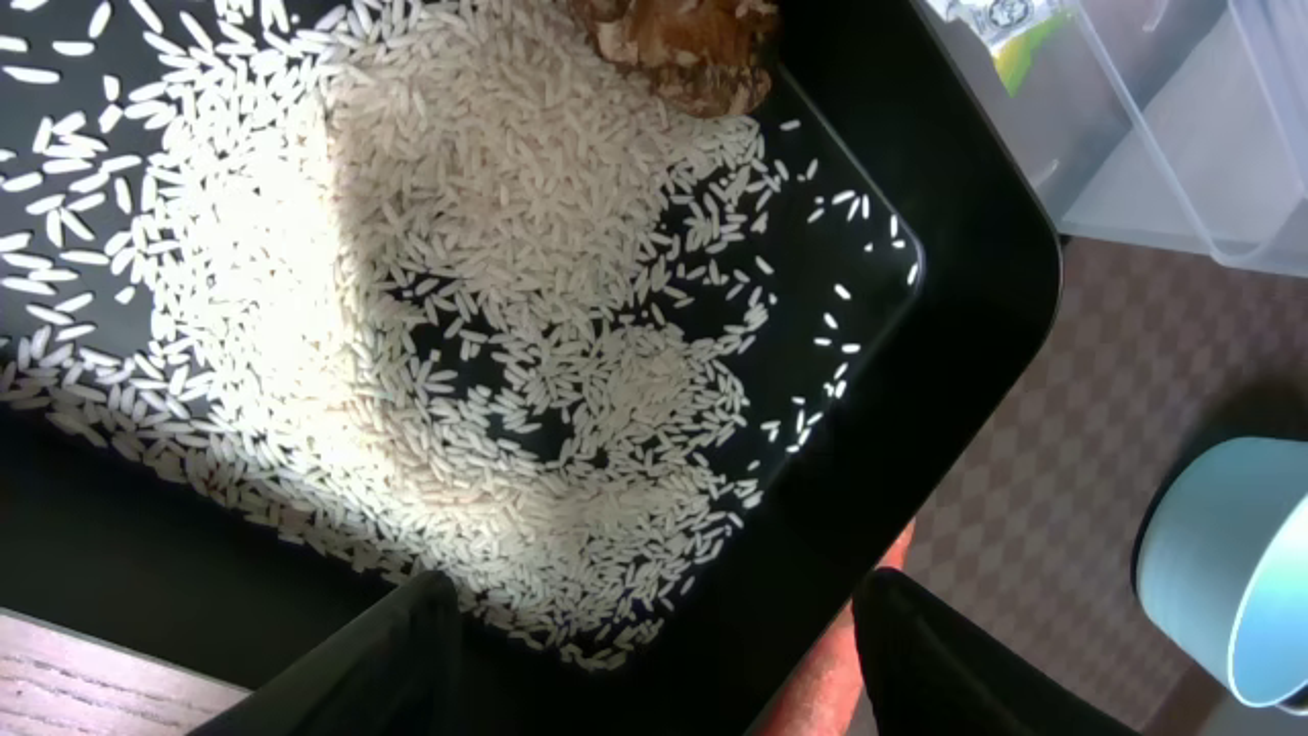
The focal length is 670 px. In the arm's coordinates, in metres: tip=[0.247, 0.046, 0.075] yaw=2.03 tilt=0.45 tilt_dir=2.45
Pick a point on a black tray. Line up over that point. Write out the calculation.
Black tray: pixel (137, 569)
Going straight down, the gripper lands at: (522, 419)
Offset right in the picture ≈ -0.077 m
Offset up in the picture ≈ -0.012 m
Picture right, in the arm's axes = (cos(yaw), sin(yaw)) = (cos(2.03), sin(2.03)) = (-0.443, 0.896)
Picture up, in the arm's axes = (-sin(yaw), cos(yaw)) = (-0.896, -0.443)
Move = offset right · picture right + offset up · picture up = -0.077 · (-0.443, 0.896) + (-0.012) · (-0.896, -0.443) = (0.045, -0.064) m
Target = tip + move = (0.247, 0.046) + (0.045, -0.064) = (0.292, -0.018) m
Distance to move = √(0.045² + (-0.064)²) = 0.078 m
Already lined up (within 0.02 m)? 0.078 ≥ 0.02, so no
